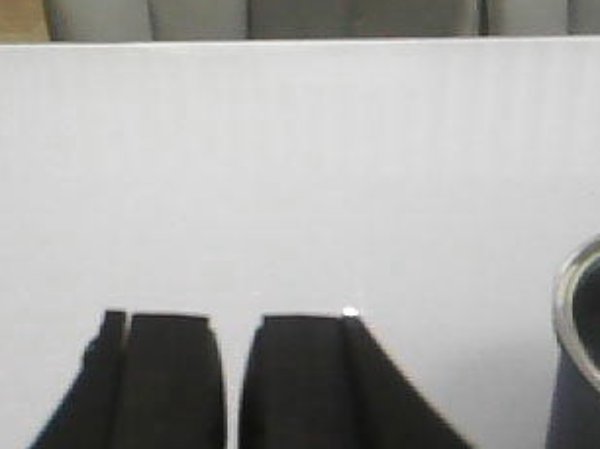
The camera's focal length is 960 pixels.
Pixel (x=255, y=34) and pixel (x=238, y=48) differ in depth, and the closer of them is pixel (x=238, y=48).
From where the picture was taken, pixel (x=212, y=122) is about 73.1 cm away.
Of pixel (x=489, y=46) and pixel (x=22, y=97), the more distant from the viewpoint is pixel (x=489, y=46).
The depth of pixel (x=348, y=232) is 59.5 cm.
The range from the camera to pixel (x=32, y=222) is 59.7 cm.
